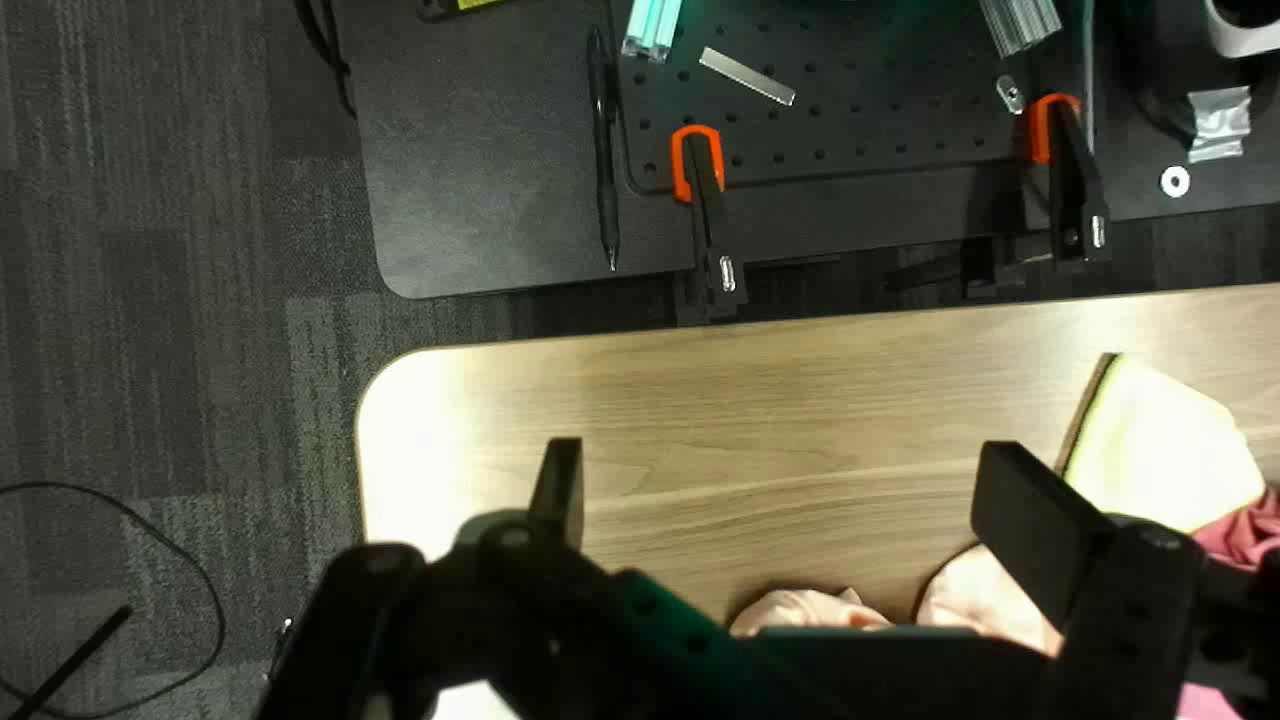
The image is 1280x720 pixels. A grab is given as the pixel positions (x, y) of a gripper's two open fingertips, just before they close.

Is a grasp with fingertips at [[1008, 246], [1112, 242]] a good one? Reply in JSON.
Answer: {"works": true}

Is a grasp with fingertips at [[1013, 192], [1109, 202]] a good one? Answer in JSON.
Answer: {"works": true}

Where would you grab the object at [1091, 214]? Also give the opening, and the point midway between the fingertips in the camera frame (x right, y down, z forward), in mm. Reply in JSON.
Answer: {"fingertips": [[1009, 208], [1107, 174]], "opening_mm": 72, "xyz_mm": [268, -111, 472]}

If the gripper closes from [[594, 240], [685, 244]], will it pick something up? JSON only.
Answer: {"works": false, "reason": "finger_hits_object"}

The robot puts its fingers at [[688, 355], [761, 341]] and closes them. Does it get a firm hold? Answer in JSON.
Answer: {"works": false, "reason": "misses"}

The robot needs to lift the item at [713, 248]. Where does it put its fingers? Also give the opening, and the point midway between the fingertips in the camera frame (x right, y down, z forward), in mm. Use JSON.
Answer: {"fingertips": [[671, 221], [735, 216]], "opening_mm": 42, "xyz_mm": [39, -93, 468]}

